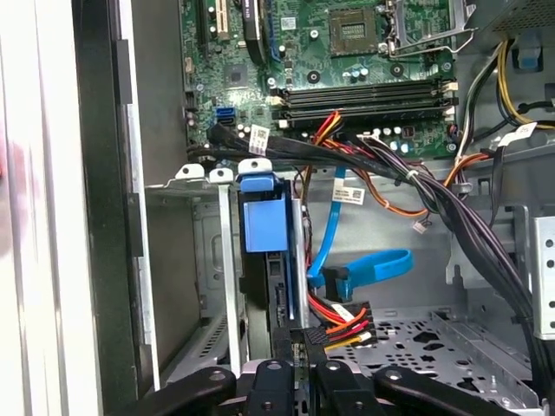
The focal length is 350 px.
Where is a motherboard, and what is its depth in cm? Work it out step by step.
Location: (272, 64)
Edge pixels: (184, 79), (453, 79)
Apparent size = 453 - 184 = 269 px
True size ≈ 24.1 cm
Depth = focal length * true size / apparent size = 350 * 24.1 / 269 = 31.4 cm
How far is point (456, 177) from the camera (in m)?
0.289
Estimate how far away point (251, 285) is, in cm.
18.3
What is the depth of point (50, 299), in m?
0.351
